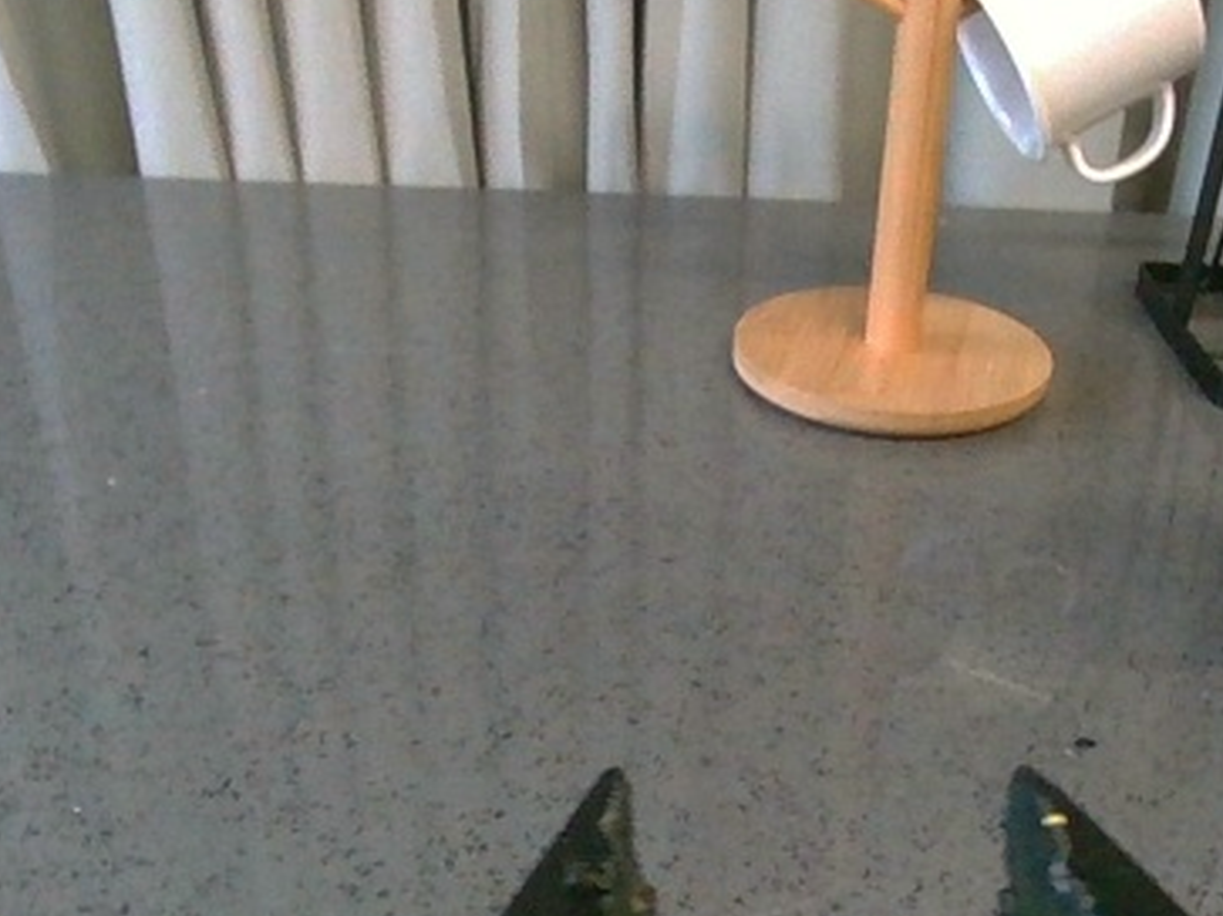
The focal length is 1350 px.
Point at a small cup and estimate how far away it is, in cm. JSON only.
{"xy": [1086, 31], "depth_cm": 45.1}
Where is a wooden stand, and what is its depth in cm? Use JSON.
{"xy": [901, 186], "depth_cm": 49.5}
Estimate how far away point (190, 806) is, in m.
0.31
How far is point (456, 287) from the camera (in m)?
0.62
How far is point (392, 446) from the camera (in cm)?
47.6
